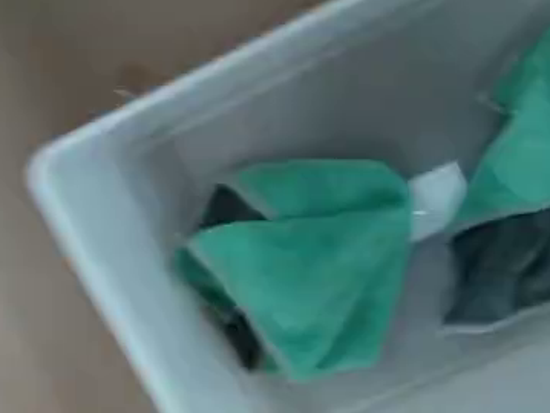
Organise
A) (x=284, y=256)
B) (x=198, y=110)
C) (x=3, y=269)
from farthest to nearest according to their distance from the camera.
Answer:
(x=3, y=269) → (x=198, y=110) → (x=284, y=256)

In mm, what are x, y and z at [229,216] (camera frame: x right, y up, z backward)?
(-25, -6, -325)

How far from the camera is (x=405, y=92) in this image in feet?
1.118

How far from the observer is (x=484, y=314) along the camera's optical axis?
1.163 ft

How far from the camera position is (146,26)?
33.2cm

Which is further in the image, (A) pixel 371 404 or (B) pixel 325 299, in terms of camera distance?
(A) pixel 371 404

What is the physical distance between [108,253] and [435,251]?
0.638ft

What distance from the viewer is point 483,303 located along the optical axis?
35.3cm

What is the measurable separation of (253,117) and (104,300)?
5.35 inches

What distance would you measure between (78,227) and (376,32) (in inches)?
7.43

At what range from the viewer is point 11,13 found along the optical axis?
330 millimetres

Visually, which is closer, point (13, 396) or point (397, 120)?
point (397, 120)

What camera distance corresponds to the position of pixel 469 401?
35.4 centimetres

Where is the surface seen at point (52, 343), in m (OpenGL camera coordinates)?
(-0.145, -0.089, -0.375)

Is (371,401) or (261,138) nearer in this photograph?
(261,138)

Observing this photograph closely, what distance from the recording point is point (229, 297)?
0.359 metres

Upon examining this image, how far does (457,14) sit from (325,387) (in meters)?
0.236

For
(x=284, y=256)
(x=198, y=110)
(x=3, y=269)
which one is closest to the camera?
(x=284, y=256)

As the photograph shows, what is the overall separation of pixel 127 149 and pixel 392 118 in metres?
0.152

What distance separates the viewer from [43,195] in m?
0.258

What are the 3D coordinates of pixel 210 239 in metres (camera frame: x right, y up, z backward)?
(-0.034, -0.018, -0.316)

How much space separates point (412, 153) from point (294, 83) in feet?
0.257

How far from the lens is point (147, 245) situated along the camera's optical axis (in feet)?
1.120
